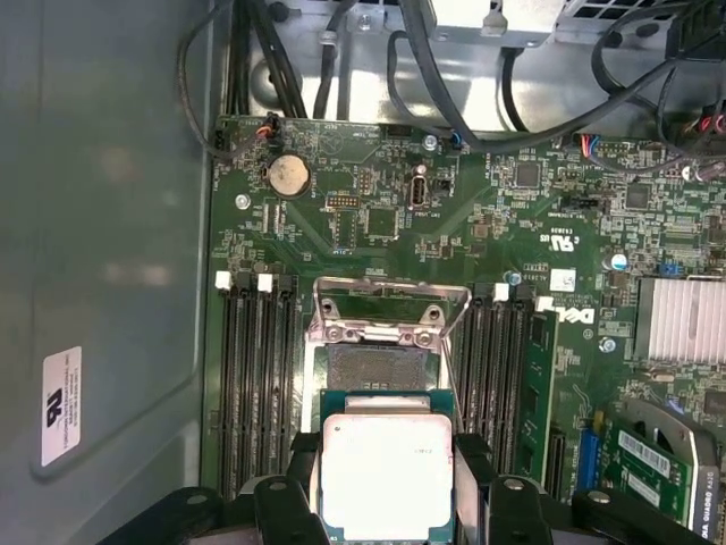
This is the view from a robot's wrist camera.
<question>In this picture, how far from the camera is the cpu at (386,478)?</question>
<answer>about 14.3 cm</answer>
<question>how far the expansion card at (658,455) from the green motherboard at (477,217)</question>
<answer>about 13.3 cm</answer>
<question>How far is the cpu at (386,478) from the open socket at (371,366)?</question>
<answer>about 9.3 cm</answer>
<question>Who's closer to the camera, the finned heatsink at (681,321) or the expansion card at (658,455)?</question>
<answer>the expansion card</answer>
<question>Would the green motherboard at (477,217) be more than 9.4 cm from the camera in this shot?</question>
<answer>yep</answer>
<question>From this vantage point, how far off is the open socket at (371,366)?</question>
<answer>about 23.4 cm</answer>
<question>Quick one: depth of point (36,399)?</question>
<answer>about 11.7 cm</answer>
<question>Which of point (545,198) and point (70,261) is at the greater distance from the camera?</question>
<answer>point (545,198)</answer>
